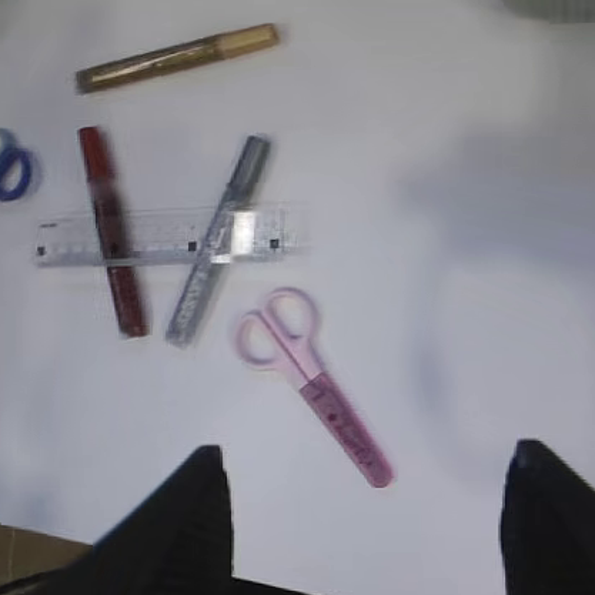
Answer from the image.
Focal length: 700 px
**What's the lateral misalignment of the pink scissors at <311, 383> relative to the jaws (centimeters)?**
2.4 centimeters left.

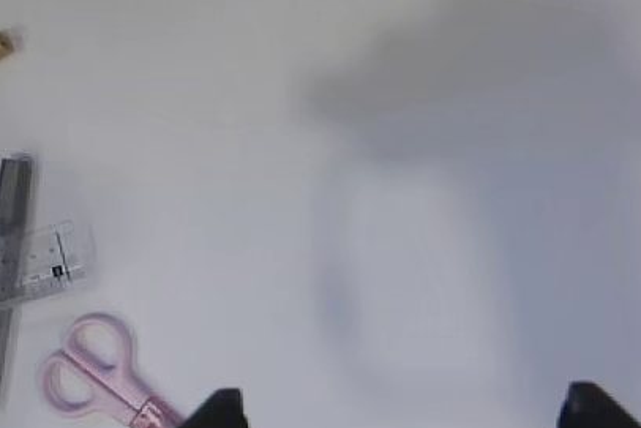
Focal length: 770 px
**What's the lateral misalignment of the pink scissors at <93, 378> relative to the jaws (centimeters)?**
14.9 centimeters left.

